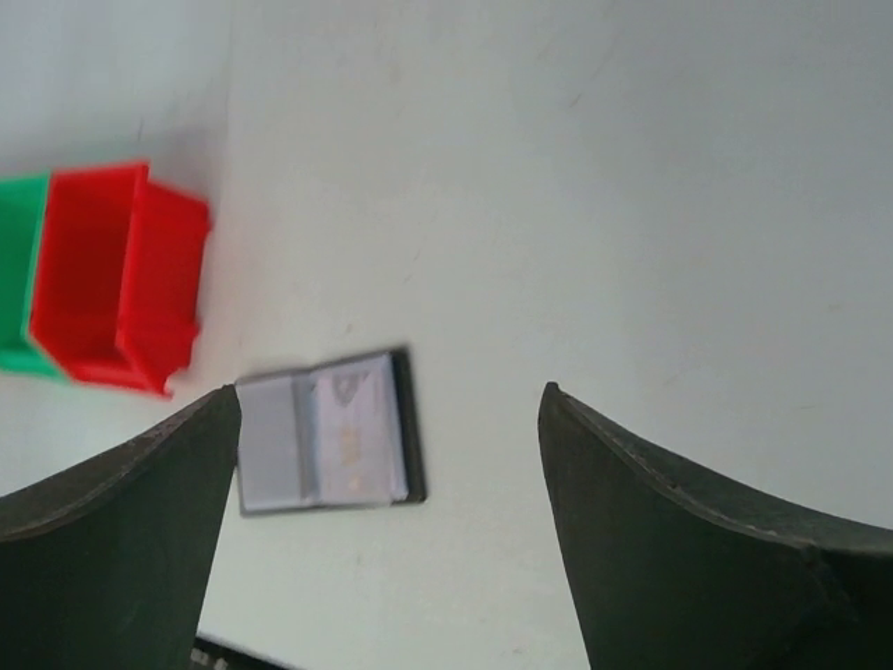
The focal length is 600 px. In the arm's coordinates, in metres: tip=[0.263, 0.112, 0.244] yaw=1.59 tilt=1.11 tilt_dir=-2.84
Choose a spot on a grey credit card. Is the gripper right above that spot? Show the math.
Grey credit card: at (328, 429)
Going straight down, the gripper lands at: (585, 415)
Error right in the image ≈ -0.174 m
Error up in the image ≈ -0.009 m
Image right, in the arm's axes = (cos(yaw), sin(yaw)) = (cos(1.59), sin(1.59)) = (-0.019, 1.000)
Image up, in the arm's axes = (-sin(yaw), cos(yaw)) = (-1.000, -0.019)
Move = error right * image right + error up * image up = -0.174 * (-0.019, 1.000) + (-0.009) * (-1.000, -0.019) = (0.012, -0.174) m
New position = tip + move = (0.263, 0.112) + (0.012, -0.174) = (0.275, -0.062) m
Distance to move = sqrt(0.012^2 + (-0.174)^2) = 0.174 m
Lined up (within 0.02 m)? 0.174 >= 0.02, so no
